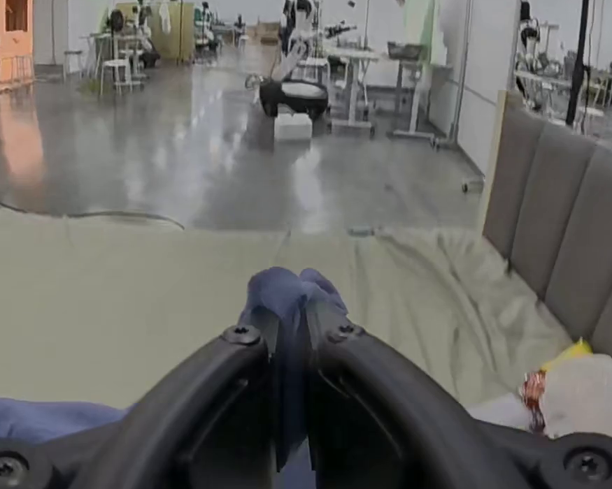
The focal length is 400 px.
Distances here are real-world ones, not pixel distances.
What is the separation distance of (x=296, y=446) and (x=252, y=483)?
0.02 metres

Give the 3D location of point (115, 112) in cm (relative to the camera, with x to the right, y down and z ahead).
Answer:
(-206.2, -131.9, 377.9)

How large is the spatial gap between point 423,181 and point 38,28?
251.61 inches

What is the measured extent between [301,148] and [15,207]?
2.13 m

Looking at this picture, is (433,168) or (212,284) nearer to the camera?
(212,284)

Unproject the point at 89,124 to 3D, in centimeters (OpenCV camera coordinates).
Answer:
(-214.1, -106.6, 339.5)

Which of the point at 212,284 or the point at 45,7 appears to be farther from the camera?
the point at 45,7

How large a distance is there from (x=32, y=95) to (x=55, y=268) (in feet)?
16.96

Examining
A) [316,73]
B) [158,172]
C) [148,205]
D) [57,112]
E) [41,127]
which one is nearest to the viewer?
[148,205]

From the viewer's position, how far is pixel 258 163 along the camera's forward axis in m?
2.79

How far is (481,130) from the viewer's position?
2.65 meters

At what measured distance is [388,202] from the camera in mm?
2327

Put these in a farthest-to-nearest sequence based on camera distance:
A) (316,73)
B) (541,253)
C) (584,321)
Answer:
1. (316,73)
2. (541,253)
3. (584,321)

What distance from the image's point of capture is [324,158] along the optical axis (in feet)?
9.65

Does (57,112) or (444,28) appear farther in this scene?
(57,112)

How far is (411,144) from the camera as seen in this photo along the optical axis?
3325 millimetres

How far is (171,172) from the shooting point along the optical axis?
255.0cm

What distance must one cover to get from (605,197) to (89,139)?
351.7 cm

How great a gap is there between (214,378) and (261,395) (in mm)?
16

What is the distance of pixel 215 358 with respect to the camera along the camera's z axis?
81mm

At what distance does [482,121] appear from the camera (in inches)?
102.99

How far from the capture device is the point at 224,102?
14.424ft

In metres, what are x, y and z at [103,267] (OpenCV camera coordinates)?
(-0.441, 0.071, 0.812)
